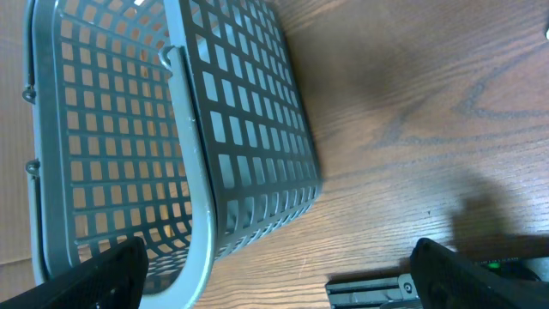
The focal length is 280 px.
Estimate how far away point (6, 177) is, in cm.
47.2
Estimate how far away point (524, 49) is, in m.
0.298
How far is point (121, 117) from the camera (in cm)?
36.8
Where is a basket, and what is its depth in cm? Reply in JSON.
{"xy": [160, 91], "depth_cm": 44.8}
